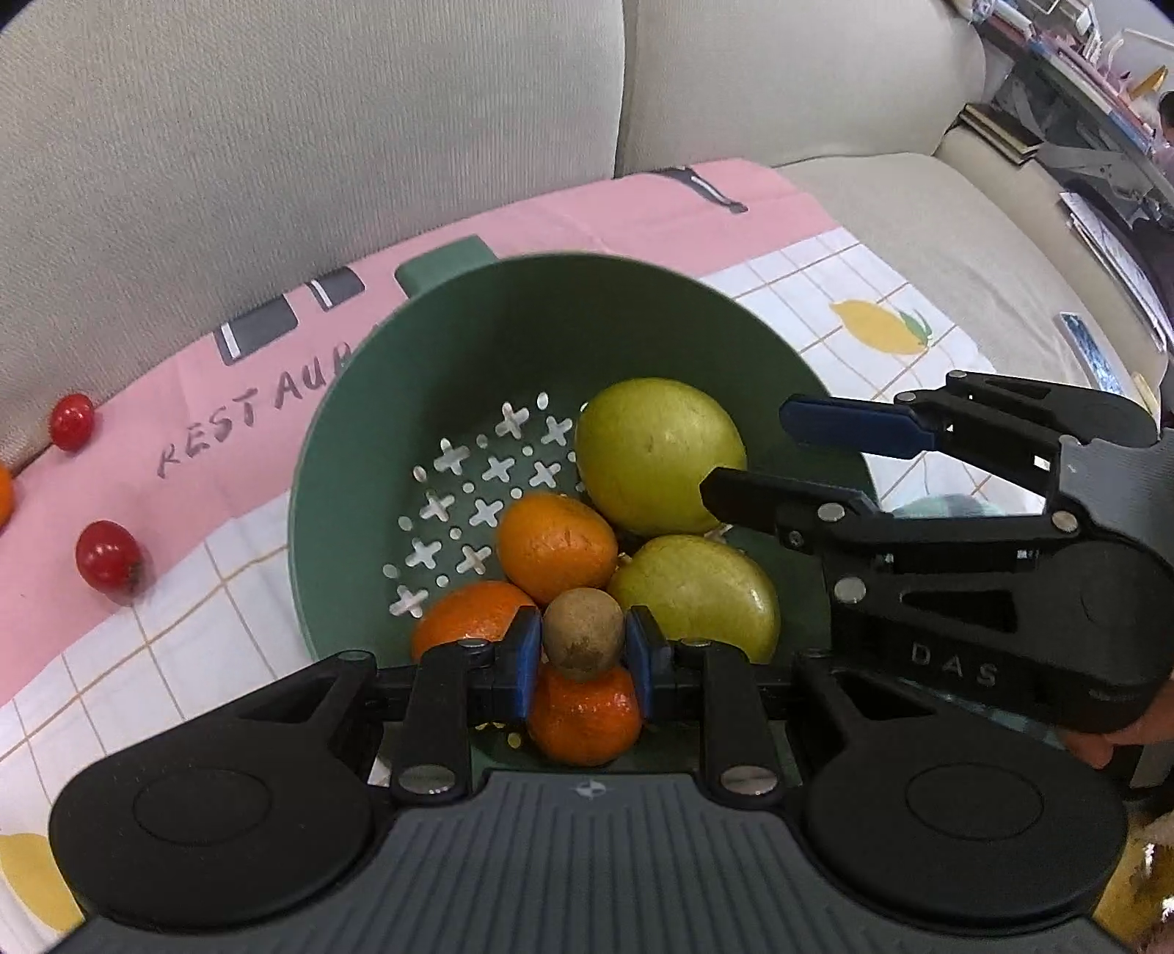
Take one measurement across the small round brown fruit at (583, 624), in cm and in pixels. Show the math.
Real span ~ 2.6 cm
Endpoints: (583, 588), (583, 682)
Span in pixels = 682 - 588 = 94 px
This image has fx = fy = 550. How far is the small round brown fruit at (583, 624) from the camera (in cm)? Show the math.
Depth = focal length * real span / span in pixels = 550 * 2.6 / 94 = 15.2 cm
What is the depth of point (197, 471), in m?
0.193
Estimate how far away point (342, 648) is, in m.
0.135
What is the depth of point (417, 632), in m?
0.171
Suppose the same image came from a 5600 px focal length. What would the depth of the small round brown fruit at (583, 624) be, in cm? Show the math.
Depth = focal length * real span / span in pixels = 5600 * 2.6 / 94 = 154.9 cm
